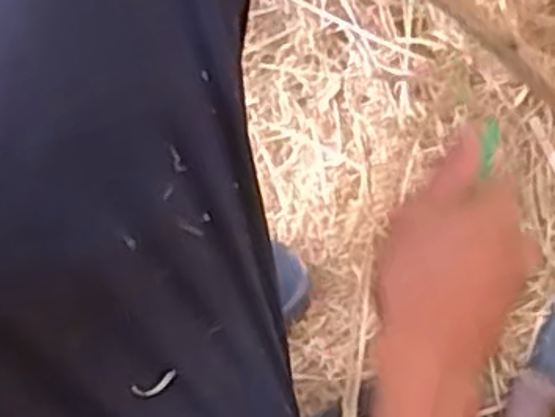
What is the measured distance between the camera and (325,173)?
2.628 ft

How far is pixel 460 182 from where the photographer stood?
1.447ft

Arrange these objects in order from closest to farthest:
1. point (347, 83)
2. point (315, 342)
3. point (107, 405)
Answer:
point (107, 405) → point (315, 342) → point (347, 83)

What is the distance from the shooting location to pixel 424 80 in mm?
784

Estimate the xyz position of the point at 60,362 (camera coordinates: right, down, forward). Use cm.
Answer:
(-9.2, 6.6, 39.6)

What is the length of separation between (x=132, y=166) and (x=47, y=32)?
0.072 meters

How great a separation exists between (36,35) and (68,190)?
73 mm

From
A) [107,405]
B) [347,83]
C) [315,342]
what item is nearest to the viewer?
[107,405]

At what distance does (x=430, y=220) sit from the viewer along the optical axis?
427 mm

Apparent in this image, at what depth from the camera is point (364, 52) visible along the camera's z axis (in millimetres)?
824

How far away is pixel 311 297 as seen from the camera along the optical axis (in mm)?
750

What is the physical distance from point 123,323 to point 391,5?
51.2 centimetres

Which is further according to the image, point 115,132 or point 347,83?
point 347,83

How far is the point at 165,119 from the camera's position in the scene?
41.2cm

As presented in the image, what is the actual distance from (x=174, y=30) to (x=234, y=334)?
139 millimetres

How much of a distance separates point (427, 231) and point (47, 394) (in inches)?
7.21

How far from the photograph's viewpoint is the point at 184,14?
1.362ft

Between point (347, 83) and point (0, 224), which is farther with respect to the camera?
point (347, 83)

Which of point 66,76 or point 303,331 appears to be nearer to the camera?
point 66,76

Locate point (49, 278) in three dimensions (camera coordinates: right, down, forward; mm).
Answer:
(-98, 30, 400)

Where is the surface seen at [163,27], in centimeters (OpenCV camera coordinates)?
(-5.1, -8.2, 41.4)

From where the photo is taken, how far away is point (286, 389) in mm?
413

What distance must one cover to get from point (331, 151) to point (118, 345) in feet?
1.438
